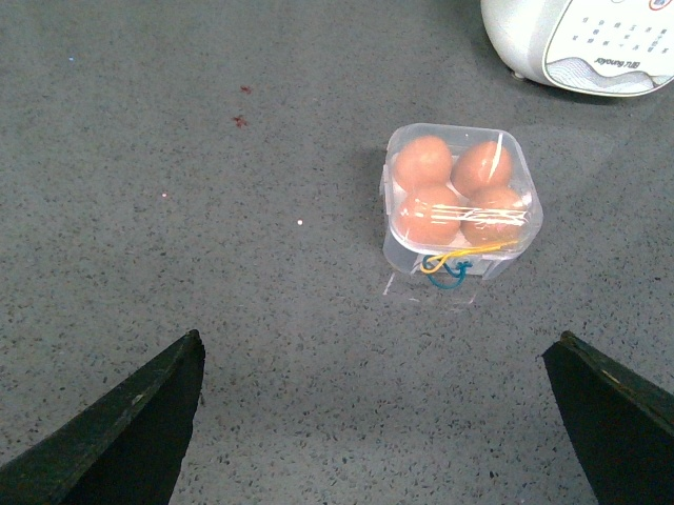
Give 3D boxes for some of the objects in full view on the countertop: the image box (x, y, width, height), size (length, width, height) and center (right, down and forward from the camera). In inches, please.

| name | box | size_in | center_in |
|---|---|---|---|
| clear plastic container | [380, 123, 163, 157] | [3.8, 3.8, 2.5] | [3.1, -1.2, 11.8] |

